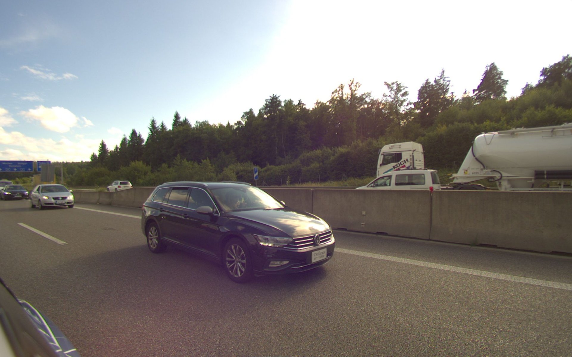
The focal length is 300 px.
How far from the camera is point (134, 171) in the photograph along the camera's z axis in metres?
69.0

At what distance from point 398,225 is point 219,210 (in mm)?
4520

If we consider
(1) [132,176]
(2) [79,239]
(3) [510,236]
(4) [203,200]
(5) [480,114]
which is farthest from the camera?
(1) [132,176]

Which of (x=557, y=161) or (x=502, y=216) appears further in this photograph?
(x=557, y=161)

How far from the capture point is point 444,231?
6.91 metres

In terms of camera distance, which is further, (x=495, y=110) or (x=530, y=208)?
(x=495, y=110)

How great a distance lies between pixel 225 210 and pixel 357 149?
125ft

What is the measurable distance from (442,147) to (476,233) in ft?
37.1

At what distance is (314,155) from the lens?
1947 inches

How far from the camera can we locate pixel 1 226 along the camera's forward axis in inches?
417

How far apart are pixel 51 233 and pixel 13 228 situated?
238cm

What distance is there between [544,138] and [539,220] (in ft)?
35.5

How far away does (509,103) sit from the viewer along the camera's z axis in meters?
49.1

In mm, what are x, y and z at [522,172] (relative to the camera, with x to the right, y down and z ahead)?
(11877, -229, 14629)

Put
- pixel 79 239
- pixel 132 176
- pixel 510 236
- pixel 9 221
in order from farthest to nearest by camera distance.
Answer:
pixel 132 176, pixel 9 221, pixel 79 239, pixel 510 236

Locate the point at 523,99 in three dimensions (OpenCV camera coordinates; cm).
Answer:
(3683, -1152, 4525)

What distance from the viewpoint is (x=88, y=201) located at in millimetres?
22314

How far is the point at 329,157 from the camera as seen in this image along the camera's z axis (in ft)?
155

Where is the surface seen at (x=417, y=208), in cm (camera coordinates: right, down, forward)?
(336, 73, 736)

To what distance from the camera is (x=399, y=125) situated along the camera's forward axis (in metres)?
64.1

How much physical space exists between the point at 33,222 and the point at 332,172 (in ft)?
123

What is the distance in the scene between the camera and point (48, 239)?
7988 mm

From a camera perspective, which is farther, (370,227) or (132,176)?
(132,176)
